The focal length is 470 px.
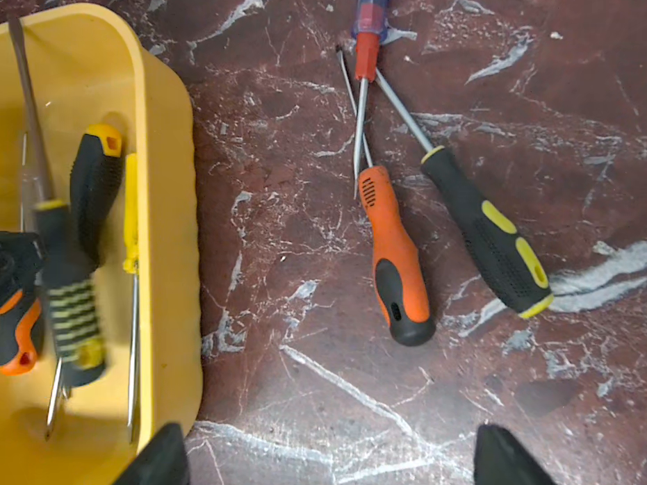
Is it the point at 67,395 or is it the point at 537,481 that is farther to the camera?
the point at 67,395

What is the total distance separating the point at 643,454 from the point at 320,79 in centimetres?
23.2

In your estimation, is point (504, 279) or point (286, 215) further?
point (286, 215)

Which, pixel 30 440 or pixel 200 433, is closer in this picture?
pixel 200 433

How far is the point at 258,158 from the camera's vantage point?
278 millimetres

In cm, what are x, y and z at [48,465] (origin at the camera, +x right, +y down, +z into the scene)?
(-15.7, 11.7, 28.5)

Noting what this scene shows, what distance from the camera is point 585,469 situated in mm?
225

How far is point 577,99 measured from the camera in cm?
22.5

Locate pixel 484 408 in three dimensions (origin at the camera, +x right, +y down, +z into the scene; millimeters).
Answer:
(78, 74, 238)

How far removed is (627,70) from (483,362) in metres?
0.150

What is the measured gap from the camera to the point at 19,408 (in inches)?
12.47

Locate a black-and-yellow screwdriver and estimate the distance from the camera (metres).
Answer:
(487, 236), 0.216 metres

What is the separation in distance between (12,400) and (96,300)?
8.1cm

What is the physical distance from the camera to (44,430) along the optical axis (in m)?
0.311

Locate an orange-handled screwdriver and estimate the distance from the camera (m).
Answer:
[399, 265], 0.226 m

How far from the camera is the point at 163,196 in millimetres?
239

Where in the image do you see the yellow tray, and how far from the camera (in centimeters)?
(170, 179), 24.9 centimeters

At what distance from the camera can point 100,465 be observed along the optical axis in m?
0.279

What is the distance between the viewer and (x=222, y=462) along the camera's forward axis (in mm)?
282

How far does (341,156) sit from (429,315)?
0.094m
